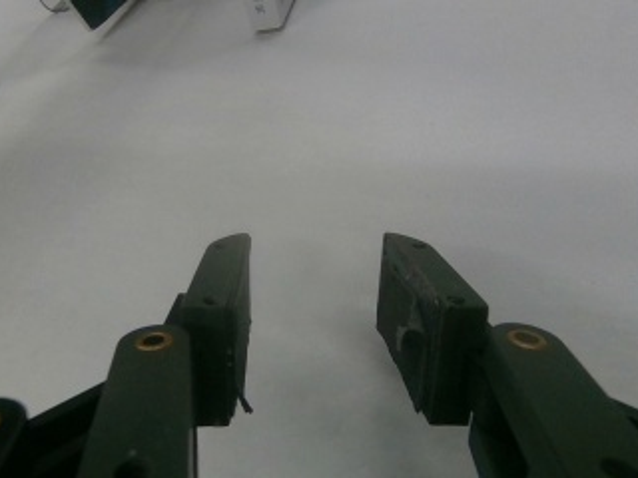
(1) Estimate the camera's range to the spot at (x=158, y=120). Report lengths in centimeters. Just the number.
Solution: 20.9
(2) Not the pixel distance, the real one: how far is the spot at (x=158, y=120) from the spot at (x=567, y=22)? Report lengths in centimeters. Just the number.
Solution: 18.0
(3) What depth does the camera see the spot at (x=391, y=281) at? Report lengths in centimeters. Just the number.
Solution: 9.6
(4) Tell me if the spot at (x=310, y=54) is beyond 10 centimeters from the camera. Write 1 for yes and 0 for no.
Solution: 1
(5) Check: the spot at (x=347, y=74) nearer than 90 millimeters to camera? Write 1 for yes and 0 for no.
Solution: 0
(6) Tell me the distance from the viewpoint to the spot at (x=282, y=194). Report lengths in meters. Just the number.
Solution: 0.163
